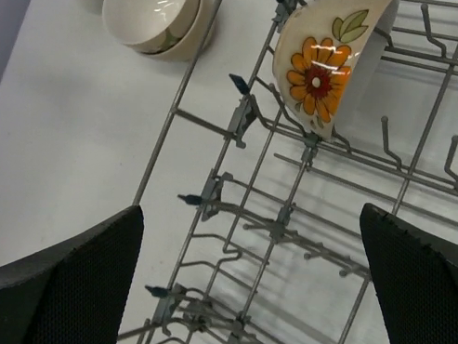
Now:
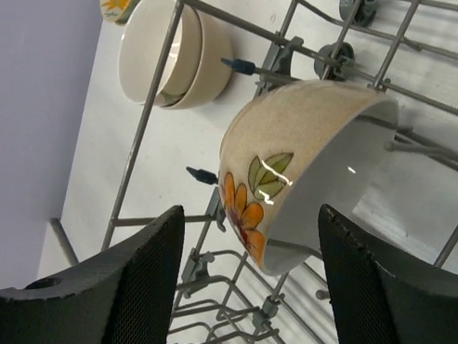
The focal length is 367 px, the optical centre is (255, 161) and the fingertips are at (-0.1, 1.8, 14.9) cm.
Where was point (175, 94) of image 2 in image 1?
[175, 36]
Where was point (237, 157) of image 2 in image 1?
[316, 25]
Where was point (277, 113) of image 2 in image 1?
out of view
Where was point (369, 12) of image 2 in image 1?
out of view
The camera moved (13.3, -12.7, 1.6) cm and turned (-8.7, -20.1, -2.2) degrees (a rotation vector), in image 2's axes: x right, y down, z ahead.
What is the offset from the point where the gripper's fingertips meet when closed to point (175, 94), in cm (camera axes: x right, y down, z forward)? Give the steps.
Same point in image 1: (175, 36)
Lens distortion: small
Corrected for the turn = (175, 36) rotated by (8.7, 20.1, 2.2) degrees = (311, -29)
Shift in x = 311 - 175 = 136 px
Pixels from centre = 311 - 255 = 56 px
Depth = (focal length * move right - pixels from centre * move ahead) / shift = (367 * 13.3 - 56 * 1.6) / 136 = (4881.1 - 89.6) / 136 = 4791.5 / 136 = 35.2 cm
Right of the camera = (x - centre x) * depth / focal length = (175 - 255) * 35.2 / 367 = -7.7 cm
Down from the camera = (y - centre y) * depth / focal length = (94 - 161) * 35.2 / 367 = -6.4 cm
From the fingertips = (right, down, depth) - fingertips = (-7.7, -6.4, 35.2) - (-0.1, 1.8, 14.9) = (-7.6, -8.2, 20.3) cm
Would closing now pinch that exact spot? no
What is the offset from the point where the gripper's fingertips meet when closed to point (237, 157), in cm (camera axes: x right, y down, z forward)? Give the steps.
Same point in image 1: (316, 25)
Lens distortion: small
Corrected for the turn = (316, 25) rotated by (8.7, 20.1, 2.2) degrees = (483, -63)
Shift in x = 483 - 237 = 246 px
Pixels from centre = 483 - 255 = 228 px
Depth = (focal length * move right - pixels from centre * move ahead) / shift = (367 * 13.3 - 228 * 1.6) / 246 = (4881.1 - 364.8) / 246 = 4516.3 / 246 = 18.4 cm
Right of the camera = (x - centre x) * depth / focal length = (237 - 255) * 18.4 / 367 = -0.9 cm
Down from the camera = (y - centre y) * depth / focal length = (157 - 161) * 18.4 / 367 = -0.2 cm
From the fingertips = (right, down, depth) - fingertips = (-0.9, -0.2, 18.4) - (-0.1, 1.8, 14.9) = (-0.8, -2.0, 3.5) cm
Would closing now pinch that exact spot? no
